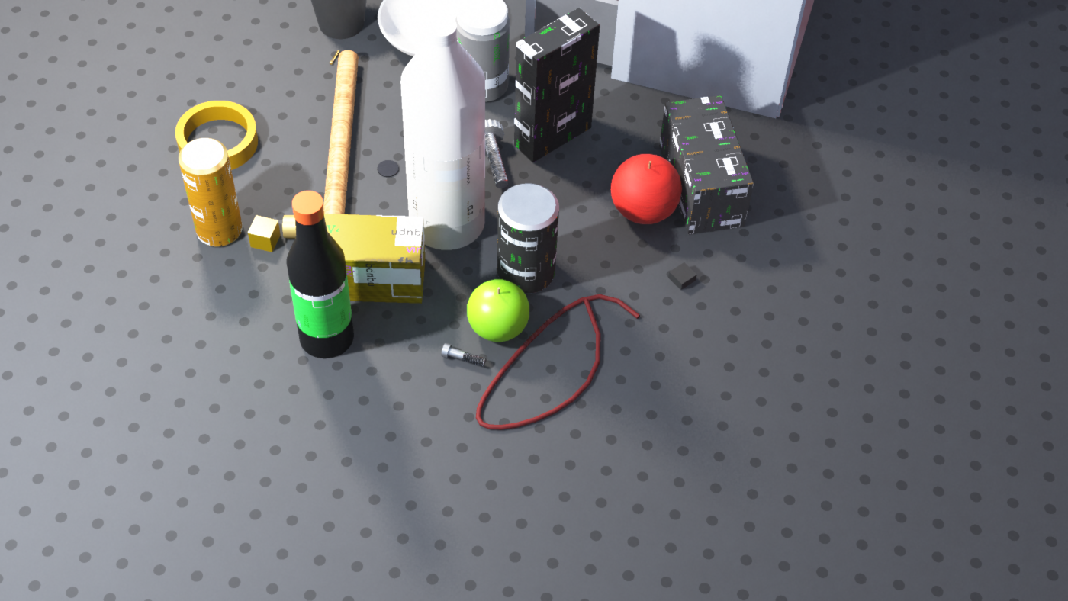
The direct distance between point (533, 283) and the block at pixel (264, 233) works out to 1.0 ft.
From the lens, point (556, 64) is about 5.7 ft away.
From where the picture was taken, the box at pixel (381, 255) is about 5.5 ft away.
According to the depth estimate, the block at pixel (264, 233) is 5.7 ft from the camera.
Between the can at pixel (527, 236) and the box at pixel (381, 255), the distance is 0.5 ft.
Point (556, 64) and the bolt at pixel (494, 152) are 0.5 ft apart.
